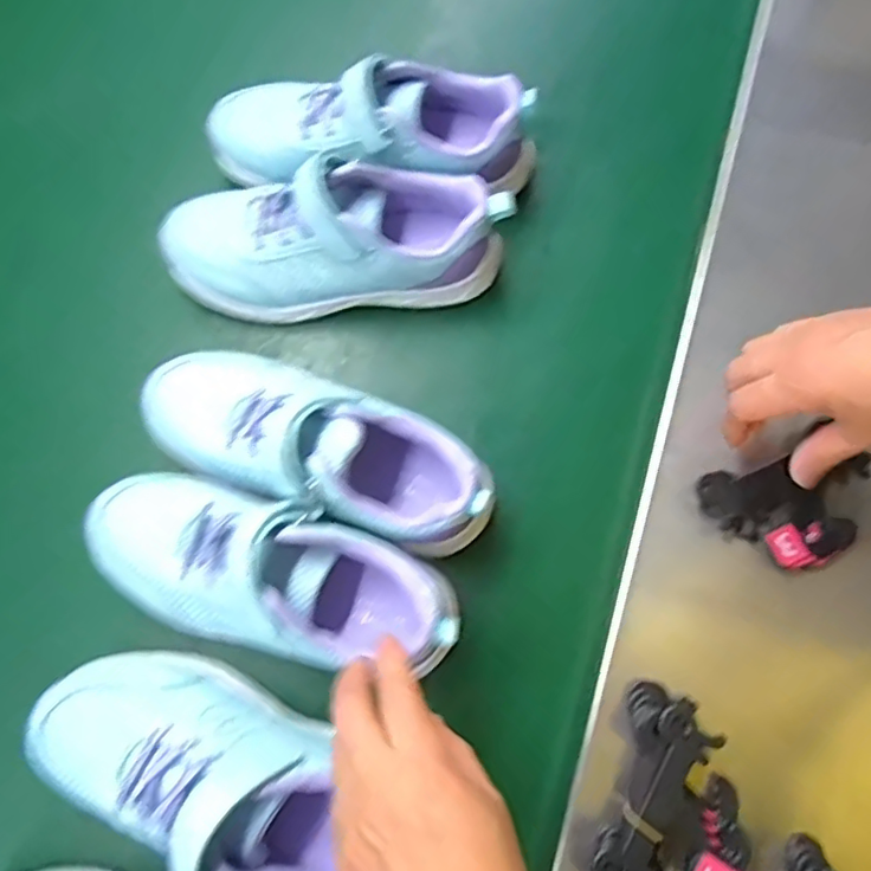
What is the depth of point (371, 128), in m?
0.454
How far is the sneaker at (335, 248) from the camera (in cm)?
46.9
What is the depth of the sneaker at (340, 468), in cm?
43.1
